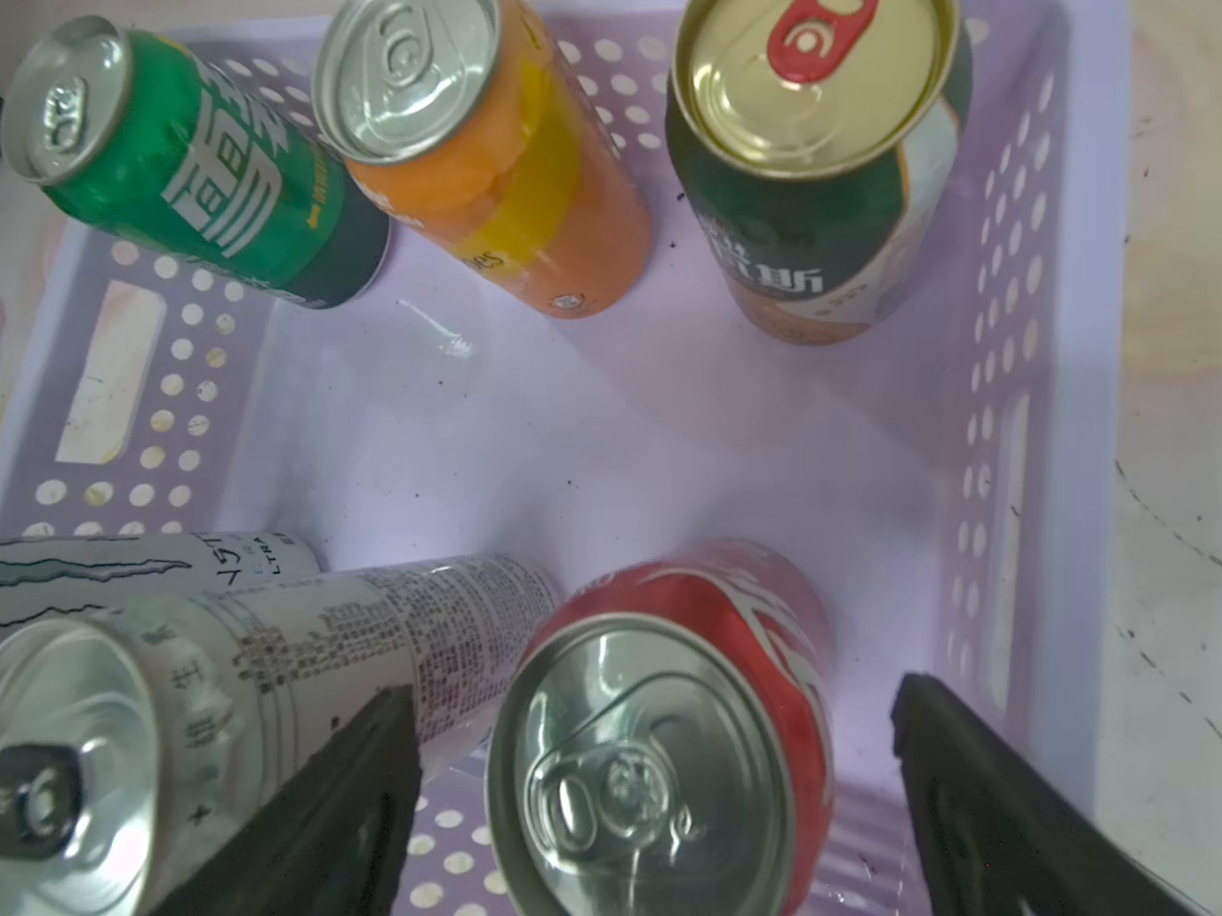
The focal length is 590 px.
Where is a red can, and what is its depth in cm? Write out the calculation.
Location: (666, 738)
Edge pixels: (492, 730), (829, 730)
Size in pixels = 829 - 492 = 337 px
Real size ≈ 6.0 cm
Distance from the camera = focal length · real size / size in pixels = 590 · 6.0 / 337 = 10.5 cm
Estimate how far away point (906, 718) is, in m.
0.093
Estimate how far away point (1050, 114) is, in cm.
14.3
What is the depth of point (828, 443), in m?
0.210
